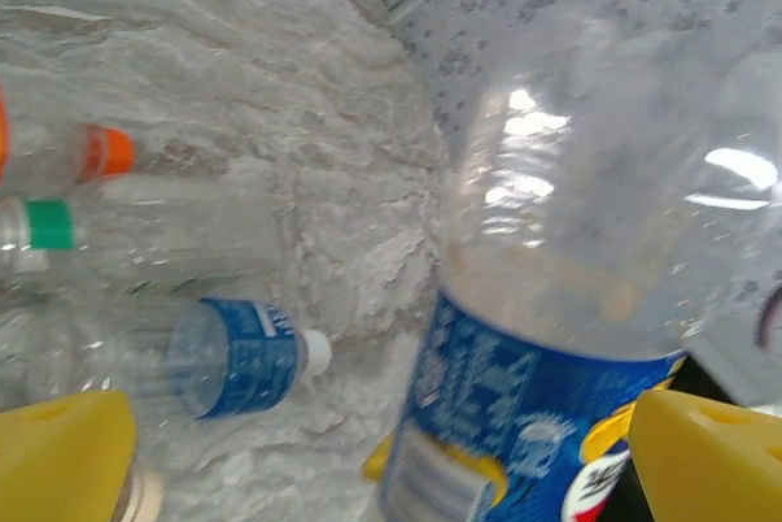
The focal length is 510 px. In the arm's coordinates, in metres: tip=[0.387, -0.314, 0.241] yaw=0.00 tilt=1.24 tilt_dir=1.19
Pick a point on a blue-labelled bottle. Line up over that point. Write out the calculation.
Blue-labelled bottle: at (523, 422)
Going straight down, the gripper lands at: (1, 513)
Gap right in the picture ≈ 0.035 m
Gap up in the picture ≈ 0.004 m
Picture right, in the arm's axes = (cos(yaw), sin(yaw)) = (cos(0.00), sin(0.00)) = (1.000, 0.000)
Picture up, in the arm's axes = (-sin(yaw), cos(yaw)) = (0.000, 1.000)
Move = gap right × picture right + gap up × picture up = 0.035 × (1.000, 0.000) + 0.004 × (0.000, 1.000) = (0.035, 0.004) m
Goal = tip + move = (0.387, -0.314) + (0.035, 0.004) = (0.422, -0.310) m
Length of the move = √(0.035² + 0.004²) = 0.035 m
Lined up before the move (within 0.02 m)? 0.035 ≥ 0.02, so no
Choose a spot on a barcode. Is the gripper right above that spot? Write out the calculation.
Barcode: at (433, 487)
Going straight down, the gripper lands at: (1, 513)
Gap right in the picture ≈ 0.042 m
Gap up in the picture ≈ -0.005 m, ignoring height (the point only appears above the landing spot because of the viewpoint)
Picture right, in the arm's axes = (cos(yaw), sin(yaw)) = (cos(0.00), sin(0.00)) = (1.000, 0.000)
Picture up, in the arm's axes = (-sin(yaw), cos(yaw)) = (0.000, 1.000)
Move = gap right × picture right + gap up × picture up = 0.042 × (1.000, 0.000) + (-0.005) × (0.000, 1.000) = (0.042, -0.005) m
Goal = tip + move = (0.387, -0.314) + (0.042, -0.005) = (0.429, -0.319) m
Length of the move = √(0.042² + (-0.005)²) = 0.042 m
Lined up (within 0.02 m)? 0.042 ≥ 0.02, so no
